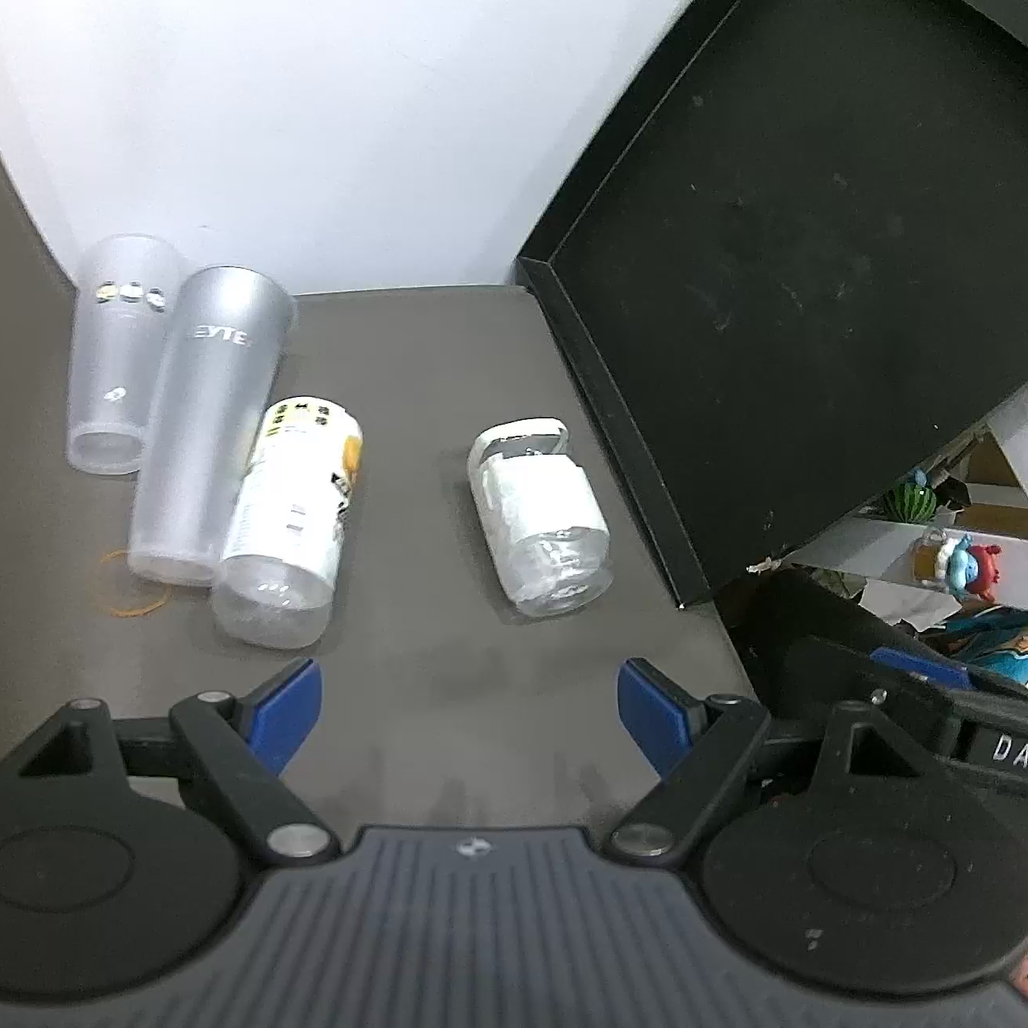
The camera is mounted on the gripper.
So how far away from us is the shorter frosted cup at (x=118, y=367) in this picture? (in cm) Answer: 28.4 centimeters or so.
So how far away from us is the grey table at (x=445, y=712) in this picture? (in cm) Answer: 30.2 centimeters or so.
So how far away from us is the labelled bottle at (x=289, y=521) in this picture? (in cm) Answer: 27.3 centimeters or so.
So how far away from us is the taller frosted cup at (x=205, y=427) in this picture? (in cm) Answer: 28.3 centimeters or so.
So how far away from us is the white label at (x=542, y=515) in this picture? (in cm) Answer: 30.4 centimeters or so.
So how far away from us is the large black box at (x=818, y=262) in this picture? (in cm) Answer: 27.2 centimeters or so.
